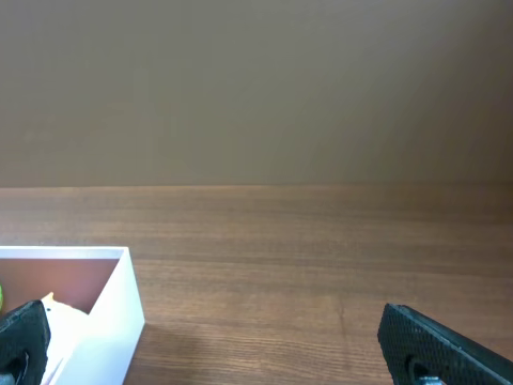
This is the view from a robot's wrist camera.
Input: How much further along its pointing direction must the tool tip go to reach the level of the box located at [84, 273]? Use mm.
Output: about 190 mm
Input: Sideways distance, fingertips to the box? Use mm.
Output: left by 131 mm
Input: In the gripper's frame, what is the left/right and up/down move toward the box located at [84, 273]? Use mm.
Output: left by 131 mm, then down by 133 mm
